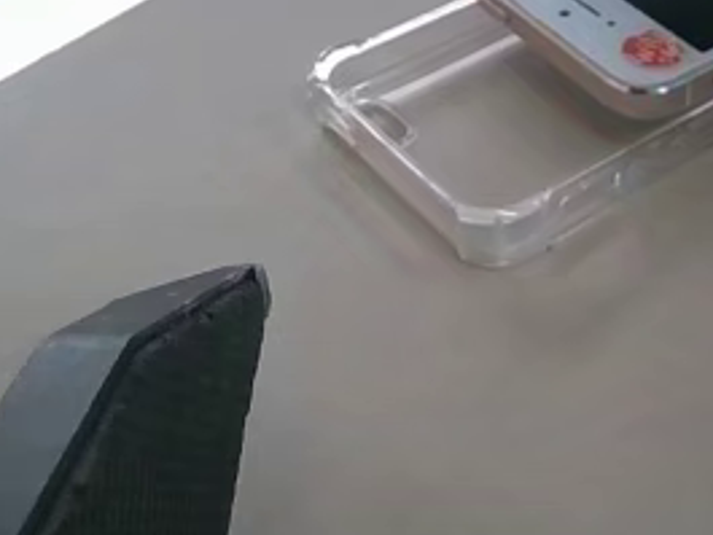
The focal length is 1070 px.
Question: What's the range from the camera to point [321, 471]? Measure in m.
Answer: 0.138 m, roughly.

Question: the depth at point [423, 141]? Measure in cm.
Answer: Maybe 18.4 cm.

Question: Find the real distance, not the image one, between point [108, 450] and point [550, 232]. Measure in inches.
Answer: 4.1 in or so.

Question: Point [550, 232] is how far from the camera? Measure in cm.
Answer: That's 16.2 cm.

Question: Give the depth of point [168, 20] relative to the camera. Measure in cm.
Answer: Roughly 22.0 cm from the viewpoint.

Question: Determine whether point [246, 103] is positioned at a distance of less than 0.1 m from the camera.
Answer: No

